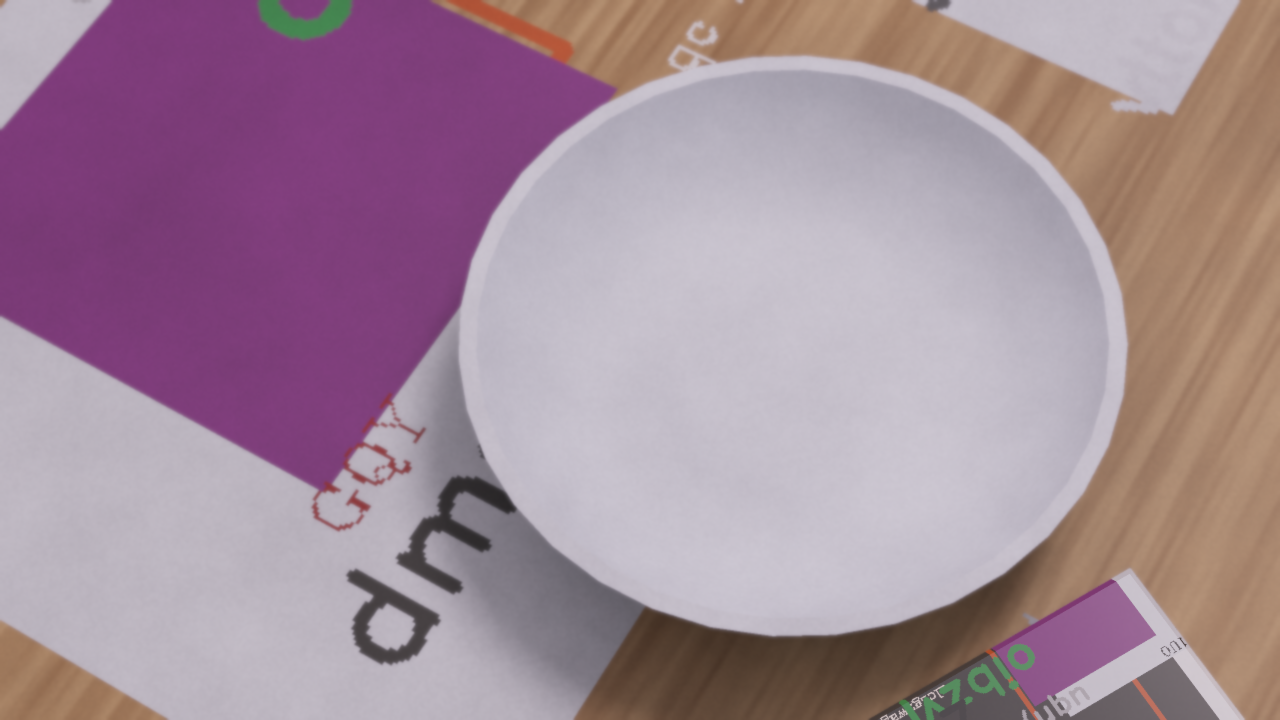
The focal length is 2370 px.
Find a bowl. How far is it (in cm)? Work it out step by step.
Pixel: (792, 346)
Opposite edges: (459, 346), (1126, 346)
Apparent size = 1126 - 459 = 667 px
Actual size ~ 11.2 cm
Depth = focal length * actual size / apparent size = 2370 * 11.2 / 667 = 39.8 cm
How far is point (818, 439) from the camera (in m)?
0.412
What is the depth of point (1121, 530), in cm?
40.6
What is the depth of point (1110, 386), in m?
0.395
